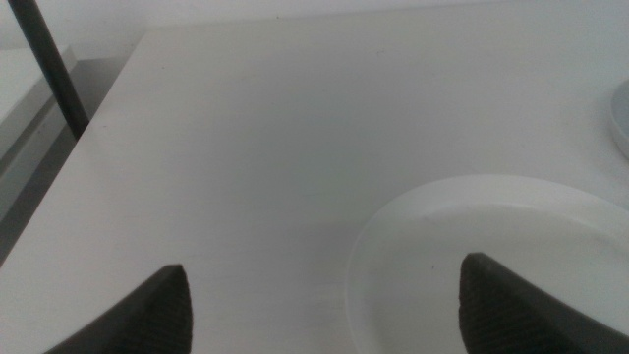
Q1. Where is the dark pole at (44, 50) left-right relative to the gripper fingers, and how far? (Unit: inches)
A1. Centering the tool tip on the dark pole at (44, 50) calls for a sideways translation of 8.8 inches to the left.

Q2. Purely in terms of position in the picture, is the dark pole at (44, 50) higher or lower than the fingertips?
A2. The dark pole at (44, 50) is higher in the picture.

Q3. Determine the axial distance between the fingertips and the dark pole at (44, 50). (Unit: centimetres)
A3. The axial distance from the jaws to the dark pole at (44, 50) is 27.7 centimetres.

